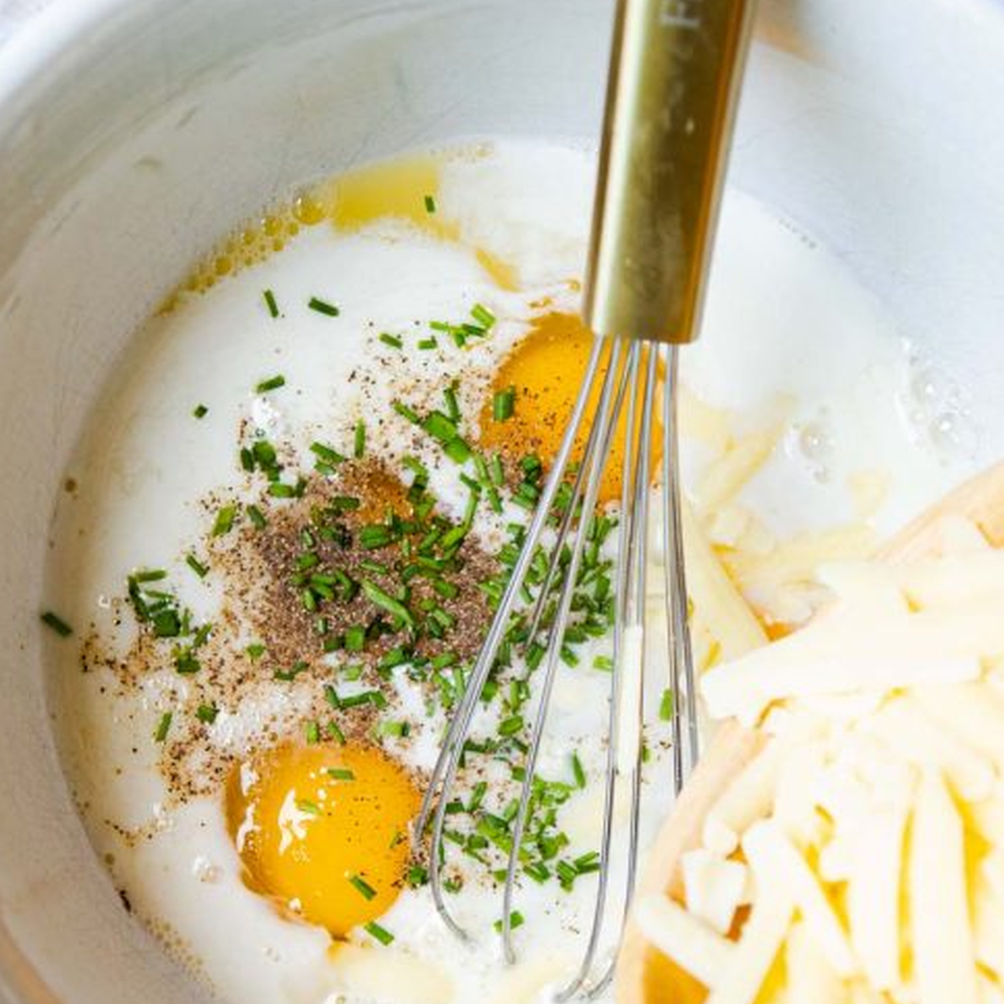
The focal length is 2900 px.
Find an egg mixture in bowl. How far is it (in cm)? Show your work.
Pixel: (380, 592)
Edges: (227, 1000), (583, 158)
Span in the image = √((583 − 227)² + (1000 − 158)²) = 914 px
Real span ≈ 17.3 cm
Depth = focal length × real span ÷ span in the image = 2900 × 17.3 ÷ 914 = 54.9 cm
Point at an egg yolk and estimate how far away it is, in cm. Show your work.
Pixel: (322, 830)
Edges: (247, 756), (395, 899)
Span in the image = √((395 − 247)² + (899 − 756)²) = 206 px
Real span ≈ 3.9 cm
Depth = focal length × real span ÷ span in the image = 2900 × 3.9 ÷ 206 = 54.9 cm
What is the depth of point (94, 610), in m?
0.551
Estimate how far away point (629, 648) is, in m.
0.531
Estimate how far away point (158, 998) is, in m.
0.541
